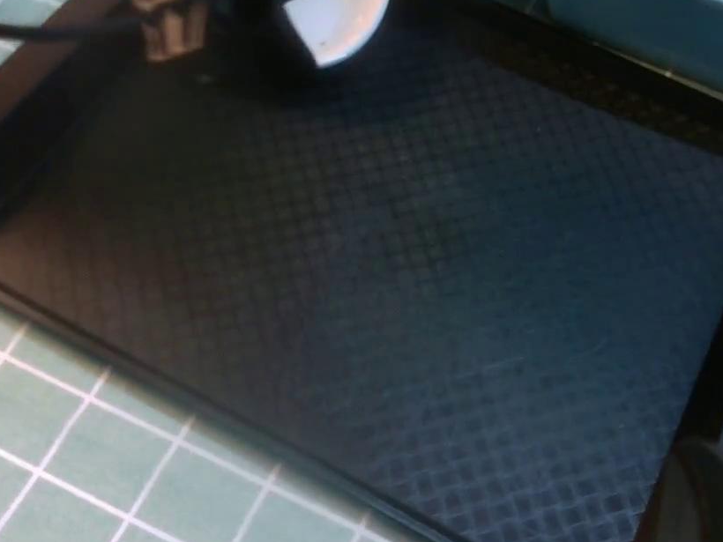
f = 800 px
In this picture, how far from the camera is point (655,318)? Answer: around 41.2 cm
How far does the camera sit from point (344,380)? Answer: around 39.7 cm
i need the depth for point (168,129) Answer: around 46.6 cm
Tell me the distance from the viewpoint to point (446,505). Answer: around 36.9 cm
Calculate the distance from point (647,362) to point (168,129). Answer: around 29.2 cm
